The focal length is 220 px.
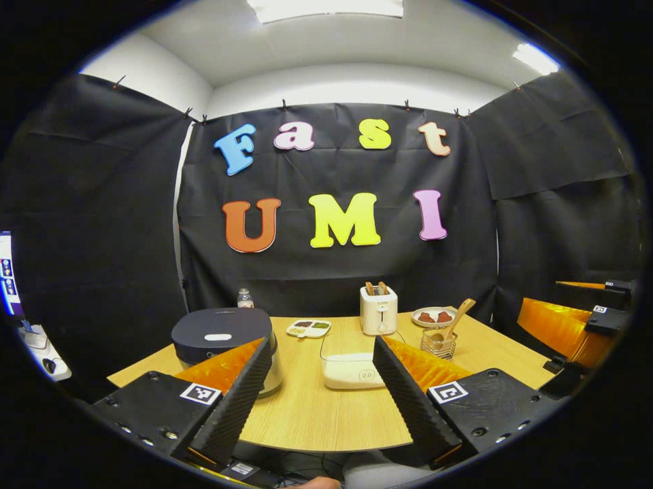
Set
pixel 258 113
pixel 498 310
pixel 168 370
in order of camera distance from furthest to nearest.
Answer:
pixel 258 113 > pixel 498 310 > pixel 168 370

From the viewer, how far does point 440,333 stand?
0.455 m

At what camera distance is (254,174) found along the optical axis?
1.037 metres

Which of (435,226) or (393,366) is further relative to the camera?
(435,226)

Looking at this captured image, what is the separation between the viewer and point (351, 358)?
52.2 cm

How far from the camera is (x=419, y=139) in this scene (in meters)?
0.993

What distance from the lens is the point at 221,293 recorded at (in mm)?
1014

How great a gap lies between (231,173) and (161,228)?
501mm

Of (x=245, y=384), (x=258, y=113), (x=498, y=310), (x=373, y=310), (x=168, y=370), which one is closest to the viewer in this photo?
(x=245, y=384)

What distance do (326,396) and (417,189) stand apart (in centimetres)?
104.9

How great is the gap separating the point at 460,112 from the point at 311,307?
164.9 centimetres

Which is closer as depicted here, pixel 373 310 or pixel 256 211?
pixel 373 310

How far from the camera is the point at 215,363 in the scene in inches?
3.75

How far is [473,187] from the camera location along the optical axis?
0.913 meters

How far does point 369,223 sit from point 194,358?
0.929 metres

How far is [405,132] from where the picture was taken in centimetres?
101.8

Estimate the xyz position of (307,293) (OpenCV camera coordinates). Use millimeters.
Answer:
(-93, 266, 1005)

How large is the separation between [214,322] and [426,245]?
950 mm

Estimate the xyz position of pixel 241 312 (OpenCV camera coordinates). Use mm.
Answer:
(-208, 187, 475)

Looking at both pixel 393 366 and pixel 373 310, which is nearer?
pixel 393 366

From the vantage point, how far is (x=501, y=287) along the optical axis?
832 millimetres

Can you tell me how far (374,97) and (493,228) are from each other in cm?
114.3

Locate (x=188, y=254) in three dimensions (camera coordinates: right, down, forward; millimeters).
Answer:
(-752, 57, 1008)
